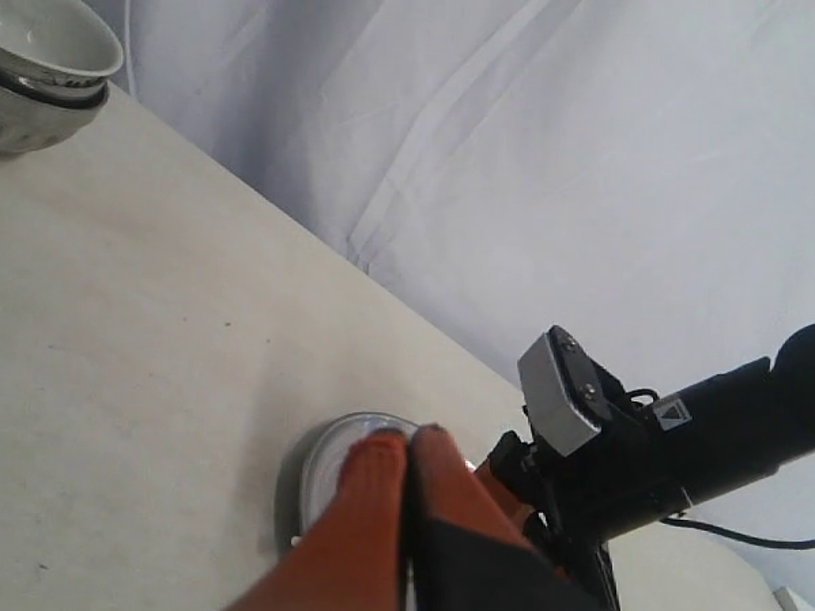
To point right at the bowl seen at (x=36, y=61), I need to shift 198 millimetres to the left and 62 millimetres up.
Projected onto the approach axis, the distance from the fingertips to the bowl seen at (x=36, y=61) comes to 285 millimetres.
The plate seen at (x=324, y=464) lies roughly 329 millimetres from the fingertips.
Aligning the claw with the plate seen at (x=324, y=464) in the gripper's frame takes 51 millimetres to the left and 183 millimetres down.
